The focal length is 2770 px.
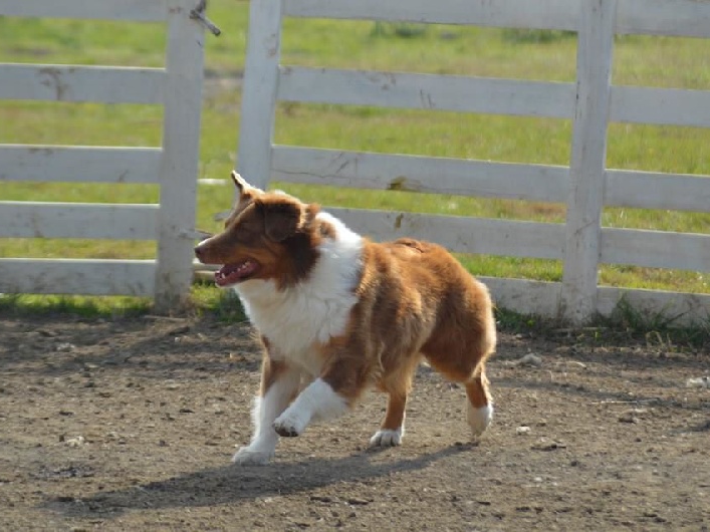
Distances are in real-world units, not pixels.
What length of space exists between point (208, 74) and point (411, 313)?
25.9 meters

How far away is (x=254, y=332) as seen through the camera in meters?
15.7

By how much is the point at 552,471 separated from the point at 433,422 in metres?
2.03

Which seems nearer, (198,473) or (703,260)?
(198,473)

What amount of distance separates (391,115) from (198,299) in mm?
12492

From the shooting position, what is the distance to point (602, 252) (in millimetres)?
16000

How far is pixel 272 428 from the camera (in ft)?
36.8

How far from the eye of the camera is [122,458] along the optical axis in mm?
11164

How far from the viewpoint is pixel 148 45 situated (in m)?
42.8

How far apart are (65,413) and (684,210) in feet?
15.1

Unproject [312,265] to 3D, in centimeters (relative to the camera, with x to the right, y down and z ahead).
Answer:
(-17, 0, 1122)

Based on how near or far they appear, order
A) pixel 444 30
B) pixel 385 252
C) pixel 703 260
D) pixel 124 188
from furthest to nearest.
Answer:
pixel 444 30 > pixel 124 188 > pixel 703 260 > pixel 385 252

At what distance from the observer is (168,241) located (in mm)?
16375

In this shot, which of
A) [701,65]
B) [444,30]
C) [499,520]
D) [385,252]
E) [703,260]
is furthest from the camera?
[444,30]

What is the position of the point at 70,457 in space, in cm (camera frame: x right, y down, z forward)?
(-114, 77, 1113)

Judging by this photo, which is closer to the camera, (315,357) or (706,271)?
(315,357)

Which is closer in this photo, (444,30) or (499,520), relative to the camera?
(499,520)

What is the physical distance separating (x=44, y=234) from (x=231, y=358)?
6.75ft

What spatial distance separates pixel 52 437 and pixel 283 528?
2572 millimetres

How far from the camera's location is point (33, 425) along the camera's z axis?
12.3m

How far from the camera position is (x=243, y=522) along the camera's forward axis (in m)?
9.55

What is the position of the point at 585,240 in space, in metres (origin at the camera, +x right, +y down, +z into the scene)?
(1.32, -0.15, 15.89)

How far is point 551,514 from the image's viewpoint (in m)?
9.91
